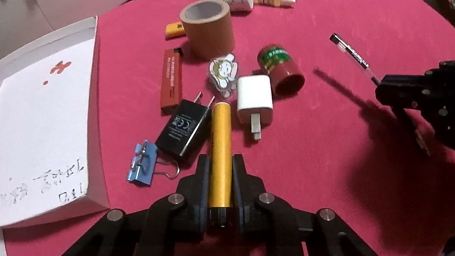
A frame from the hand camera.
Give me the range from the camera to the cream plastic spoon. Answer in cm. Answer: not in the image
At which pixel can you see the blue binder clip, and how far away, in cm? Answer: [143, 163], 13.7 cm
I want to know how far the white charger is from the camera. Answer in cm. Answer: about 13.8 cm
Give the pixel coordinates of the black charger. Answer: [185, 127]
